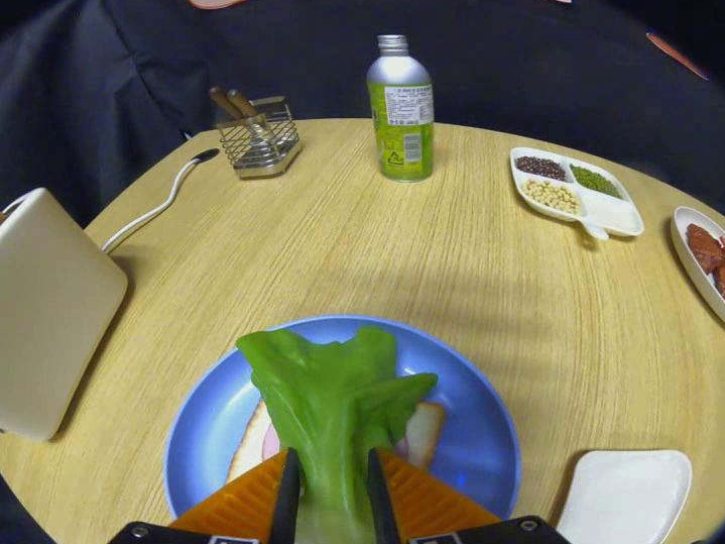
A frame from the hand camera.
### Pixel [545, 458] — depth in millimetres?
Roughly 153 mm from the viewpoint.

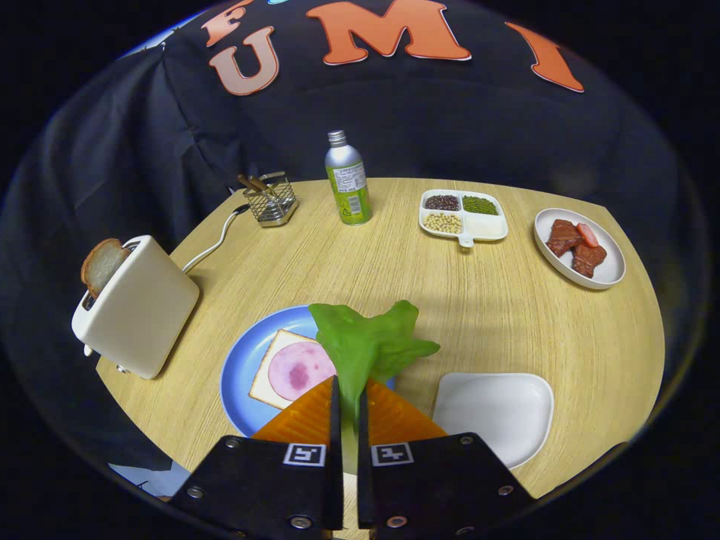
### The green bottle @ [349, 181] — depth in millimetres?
Roughly 392 mm from the viewpoint.

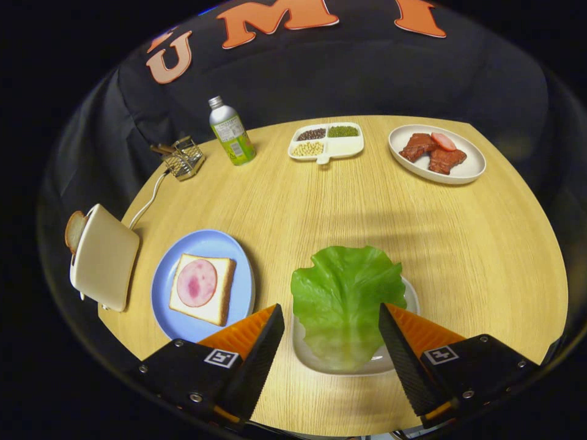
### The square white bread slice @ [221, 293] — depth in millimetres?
Roughly 238 mm from the viewpoint.

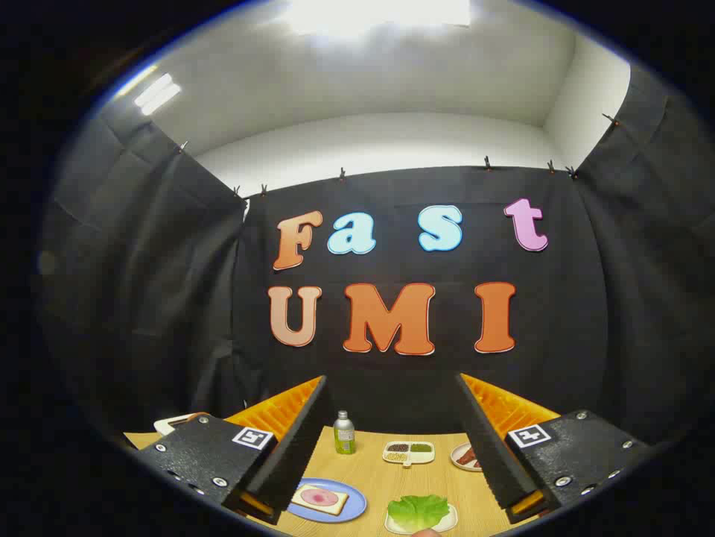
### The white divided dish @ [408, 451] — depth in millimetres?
Roughly 547 mm from the viewpoint.

